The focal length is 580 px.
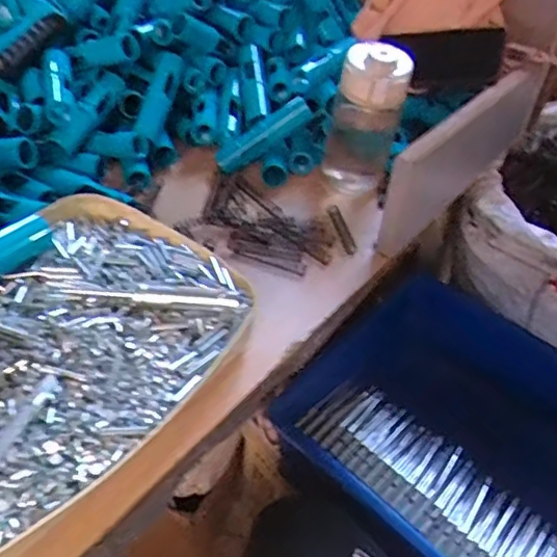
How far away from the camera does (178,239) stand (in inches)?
19.69

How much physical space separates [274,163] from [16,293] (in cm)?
31.6

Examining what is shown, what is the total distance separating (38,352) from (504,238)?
547 mm

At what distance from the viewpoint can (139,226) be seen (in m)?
0.515

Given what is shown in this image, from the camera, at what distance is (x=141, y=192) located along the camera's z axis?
2.066 feet

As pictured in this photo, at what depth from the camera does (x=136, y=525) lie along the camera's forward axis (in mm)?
370

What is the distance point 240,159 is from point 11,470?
0.434 meters

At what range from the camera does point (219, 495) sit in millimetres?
939

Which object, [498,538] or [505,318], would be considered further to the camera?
[505,318]

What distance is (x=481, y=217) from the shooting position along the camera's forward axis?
2.428 feet

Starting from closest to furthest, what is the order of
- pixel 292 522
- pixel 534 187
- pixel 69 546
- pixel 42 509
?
pixel 42 509 → pixel 69 546 → pixel 292 522 → pixel 534 187

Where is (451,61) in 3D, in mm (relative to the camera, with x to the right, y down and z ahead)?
(206, -258, 690)

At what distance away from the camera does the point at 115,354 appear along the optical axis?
0.399 metres

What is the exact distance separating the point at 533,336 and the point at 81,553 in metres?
0.581

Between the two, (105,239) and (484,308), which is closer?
(105,239)

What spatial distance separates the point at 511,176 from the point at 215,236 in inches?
25.70

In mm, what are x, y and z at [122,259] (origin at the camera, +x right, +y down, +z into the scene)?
(-130, -16, 480)

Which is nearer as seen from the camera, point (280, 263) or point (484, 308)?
point (280, 263)

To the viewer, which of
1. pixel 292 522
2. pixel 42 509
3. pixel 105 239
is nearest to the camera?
pixel 42 509

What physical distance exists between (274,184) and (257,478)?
448 millimetres

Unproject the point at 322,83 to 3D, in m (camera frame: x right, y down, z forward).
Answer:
(0.051, -0.226, 0.672)

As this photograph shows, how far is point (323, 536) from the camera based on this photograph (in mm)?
570

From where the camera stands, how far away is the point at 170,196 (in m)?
0.640
